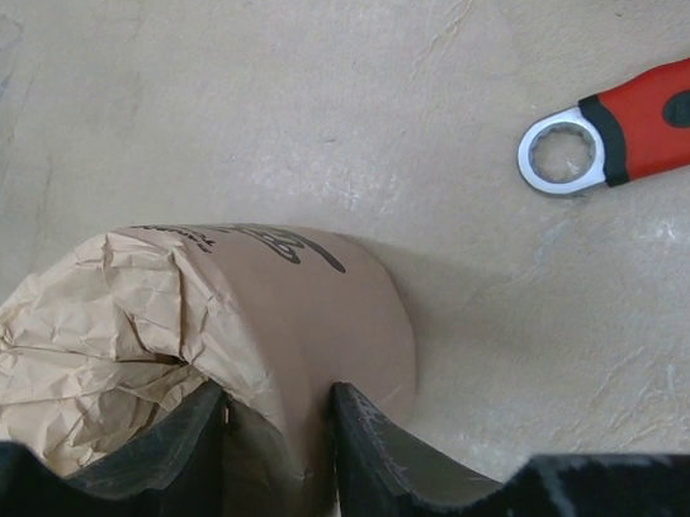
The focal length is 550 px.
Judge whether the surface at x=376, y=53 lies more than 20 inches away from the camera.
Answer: nope
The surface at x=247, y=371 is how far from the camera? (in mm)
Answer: 115 millimeters
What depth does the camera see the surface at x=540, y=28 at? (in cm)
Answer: 22.2 centimeters
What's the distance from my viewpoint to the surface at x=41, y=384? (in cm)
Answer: 12.2 centimeters
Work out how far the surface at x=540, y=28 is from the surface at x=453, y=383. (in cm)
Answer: 14.7 centimeters
